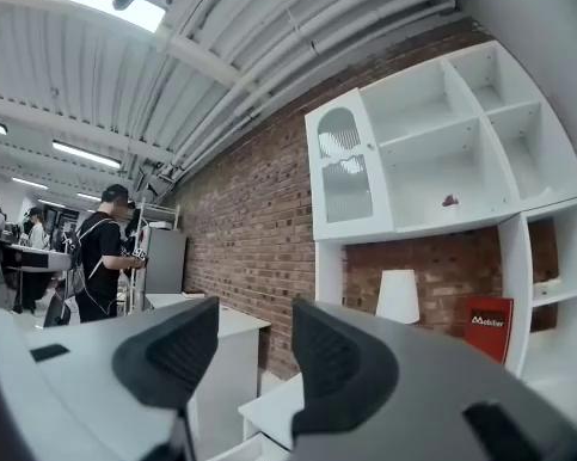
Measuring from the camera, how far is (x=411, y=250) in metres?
0.776

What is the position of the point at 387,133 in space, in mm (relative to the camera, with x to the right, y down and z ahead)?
(524, -478, 812)

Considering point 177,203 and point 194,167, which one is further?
point 177,203

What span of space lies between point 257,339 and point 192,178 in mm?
2548

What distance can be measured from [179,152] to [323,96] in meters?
1.882

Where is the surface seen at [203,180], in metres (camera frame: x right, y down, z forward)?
(-1.189, -0.695, 2.295)

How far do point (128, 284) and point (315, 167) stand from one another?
9.702ft

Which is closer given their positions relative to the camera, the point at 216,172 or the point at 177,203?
the point at 216,172

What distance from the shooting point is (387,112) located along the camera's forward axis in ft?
2.559

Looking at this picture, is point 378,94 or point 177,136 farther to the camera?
point 177,136

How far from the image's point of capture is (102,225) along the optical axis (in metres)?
0.795

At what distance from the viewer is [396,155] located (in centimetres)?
67.0

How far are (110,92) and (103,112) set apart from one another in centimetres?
48.6

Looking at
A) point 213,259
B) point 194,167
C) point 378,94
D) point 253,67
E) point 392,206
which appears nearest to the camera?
point 392,206

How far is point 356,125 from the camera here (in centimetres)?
66.7

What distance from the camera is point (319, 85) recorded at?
1.215 m

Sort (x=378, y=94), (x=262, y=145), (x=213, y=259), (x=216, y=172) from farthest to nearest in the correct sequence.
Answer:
(x=216, y=172) > (x=213, y=259) > (x=262, y=145) > (x=378, y=94)

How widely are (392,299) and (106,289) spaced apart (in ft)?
5.081

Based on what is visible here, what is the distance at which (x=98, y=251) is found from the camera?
0.772 metres

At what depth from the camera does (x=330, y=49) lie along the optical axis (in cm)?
91.3

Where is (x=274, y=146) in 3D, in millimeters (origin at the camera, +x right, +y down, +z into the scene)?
(-109, -728, 1458)

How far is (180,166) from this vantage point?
92.34 inches

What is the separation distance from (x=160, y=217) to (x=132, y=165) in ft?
5.301
